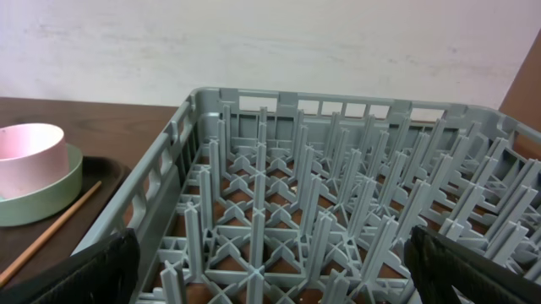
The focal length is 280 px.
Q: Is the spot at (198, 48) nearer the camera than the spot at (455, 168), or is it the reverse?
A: The spot at (455, 168).
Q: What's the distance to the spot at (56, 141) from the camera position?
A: About 30.7 cm.
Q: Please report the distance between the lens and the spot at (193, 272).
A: About 24.2 cm.
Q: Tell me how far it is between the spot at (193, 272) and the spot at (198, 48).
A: About 45.4 cm.
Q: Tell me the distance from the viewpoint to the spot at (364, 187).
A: About 27.4 cm.
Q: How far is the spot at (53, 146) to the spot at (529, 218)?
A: About 56.2 cm.
